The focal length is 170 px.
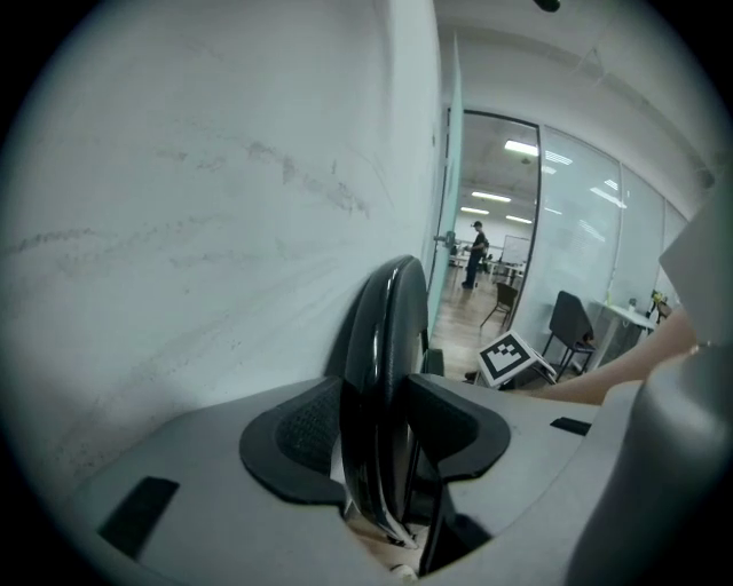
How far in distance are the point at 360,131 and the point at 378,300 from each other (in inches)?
4.16

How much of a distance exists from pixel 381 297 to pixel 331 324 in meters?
0.036

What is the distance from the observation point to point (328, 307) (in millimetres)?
93

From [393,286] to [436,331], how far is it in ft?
6.733

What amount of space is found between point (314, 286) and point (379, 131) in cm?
13.0

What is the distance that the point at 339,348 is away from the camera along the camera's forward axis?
11.7 cm

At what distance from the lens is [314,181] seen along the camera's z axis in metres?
0.061

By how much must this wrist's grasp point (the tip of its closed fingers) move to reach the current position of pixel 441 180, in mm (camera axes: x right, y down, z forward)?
(370, -644, 672)

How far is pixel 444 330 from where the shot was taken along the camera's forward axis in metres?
1.989

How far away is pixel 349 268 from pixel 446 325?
2.281 metres

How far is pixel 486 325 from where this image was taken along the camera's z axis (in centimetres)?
217.5

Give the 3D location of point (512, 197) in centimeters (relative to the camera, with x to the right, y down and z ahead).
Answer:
(423.1, -281.5, 389.1)

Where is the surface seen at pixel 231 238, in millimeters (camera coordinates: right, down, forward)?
(-35, -14, 37)

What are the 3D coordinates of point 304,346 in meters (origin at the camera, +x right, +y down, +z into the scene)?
(-0.031, 0.026, 0.077)

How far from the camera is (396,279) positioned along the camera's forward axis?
11.9 centimetres

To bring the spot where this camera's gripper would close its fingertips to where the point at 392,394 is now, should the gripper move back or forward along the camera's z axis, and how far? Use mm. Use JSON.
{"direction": "back", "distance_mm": 27}

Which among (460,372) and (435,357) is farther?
(460,372)

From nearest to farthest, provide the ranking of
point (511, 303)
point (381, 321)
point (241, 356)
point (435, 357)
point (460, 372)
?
point (241, 356), point (381, 321), point (435, 357), point (460, 372), point (511, 303)

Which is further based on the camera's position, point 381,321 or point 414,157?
point 414,157

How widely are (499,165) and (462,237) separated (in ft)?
7.488

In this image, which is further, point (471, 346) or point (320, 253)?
point (471, 346)

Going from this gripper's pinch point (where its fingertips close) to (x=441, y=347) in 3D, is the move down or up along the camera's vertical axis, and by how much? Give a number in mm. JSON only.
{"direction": "down", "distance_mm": 510}

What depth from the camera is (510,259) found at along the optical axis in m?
4.332

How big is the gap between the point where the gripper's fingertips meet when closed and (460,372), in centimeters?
153.7

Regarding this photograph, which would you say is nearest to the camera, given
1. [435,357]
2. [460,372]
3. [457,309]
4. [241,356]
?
[241,356]

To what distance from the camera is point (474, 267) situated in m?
3.912

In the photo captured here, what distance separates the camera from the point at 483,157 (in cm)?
309.8
